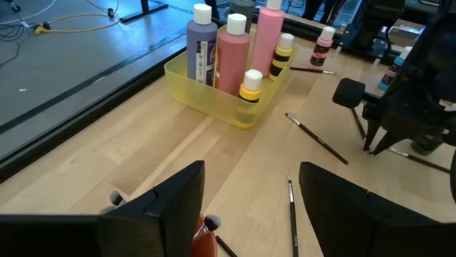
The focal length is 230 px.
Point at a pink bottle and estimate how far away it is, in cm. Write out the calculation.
Position in the image: (271, 16)
Opposite edges: (255, 34), (278, 39)
Apparent size = √((278 - 255)² + (39 - 34)²) = 24 px
True size ≈ 4.7 cm
Distance from the camera = focal length × true size / apparent size = 230 × 4.7 / 24 = 45.0 cm
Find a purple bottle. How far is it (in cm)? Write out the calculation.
Position in the image: (201, 28)
Opposite edges: (187, 43), (215, 45)
Apparent size = √((215 - 187)² + (45 - 43)²) = 28 px
True size ≈ 4.6 cm
Distance from the camera = focal length × true size / apparent size = 230 × 4.6 / 28 = 37.8 cm
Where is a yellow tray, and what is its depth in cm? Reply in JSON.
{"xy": [239, 113], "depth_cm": 37.7}
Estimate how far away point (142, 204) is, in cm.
6.4
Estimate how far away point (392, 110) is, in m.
0.286
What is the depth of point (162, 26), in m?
2.609
